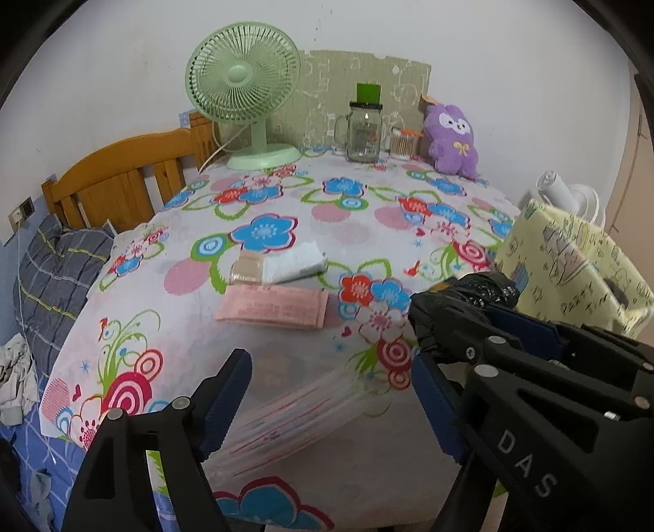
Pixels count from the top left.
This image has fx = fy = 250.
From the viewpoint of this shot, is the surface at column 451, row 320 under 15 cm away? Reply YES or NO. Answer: YES
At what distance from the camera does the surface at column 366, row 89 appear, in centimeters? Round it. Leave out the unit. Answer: 40
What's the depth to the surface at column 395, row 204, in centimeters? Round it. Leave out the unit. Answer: 36
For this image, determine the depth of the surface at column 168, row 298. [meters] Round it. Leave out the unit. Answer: 0.21
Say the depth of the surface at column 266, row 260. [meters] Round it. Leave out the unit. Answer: 0.24
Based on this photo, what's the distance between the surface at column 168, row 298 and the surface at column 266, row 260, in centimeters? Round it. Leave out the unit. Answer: 11
